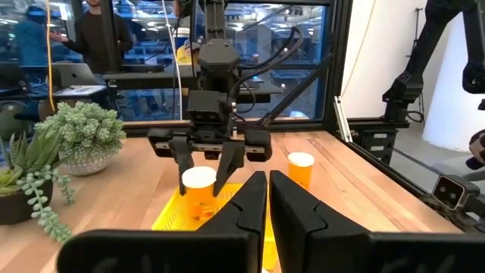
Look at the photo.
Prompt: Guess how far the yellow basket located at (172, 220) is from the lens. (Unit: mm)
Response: 295 millimeters, roughly.

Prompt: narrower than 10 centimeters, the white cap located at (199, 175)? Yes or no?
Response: yes

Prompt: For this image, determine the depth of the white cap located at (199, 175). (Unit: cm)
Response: I'd estimate 32.8 centimeters.

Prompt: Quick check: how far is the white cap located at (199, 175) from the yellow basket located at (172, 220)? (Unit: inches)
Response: That's roughly 2.6 inches.

